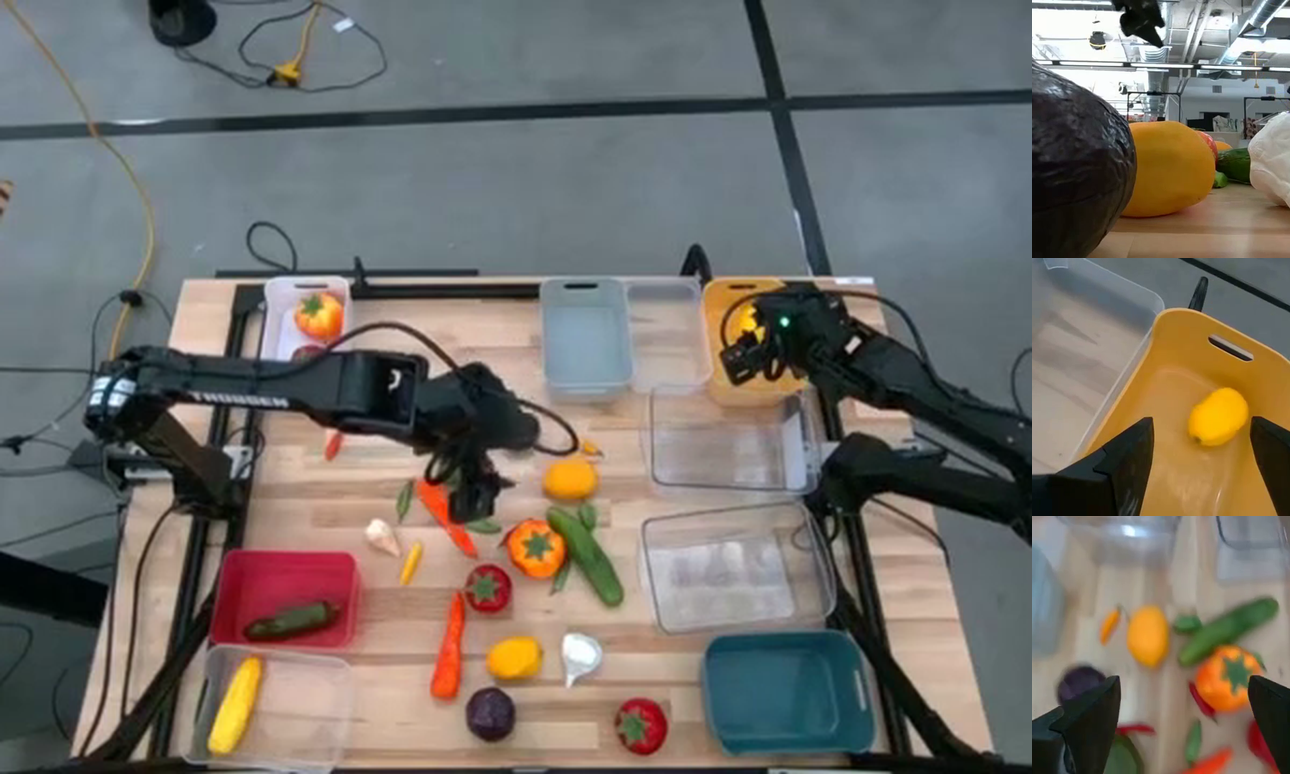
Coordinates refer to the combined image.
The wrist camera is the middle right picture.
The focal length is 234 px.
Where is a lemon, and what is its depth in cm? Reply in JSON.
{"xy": [1218, 415], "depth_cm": 21.0}
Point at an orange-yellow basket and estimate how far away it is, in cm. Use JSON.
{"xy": [1185, 343], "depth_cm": 23.1}
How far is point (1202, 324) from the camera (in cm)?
21.2
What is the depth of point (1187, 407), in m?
0.246
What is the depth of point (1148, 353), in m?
0.200
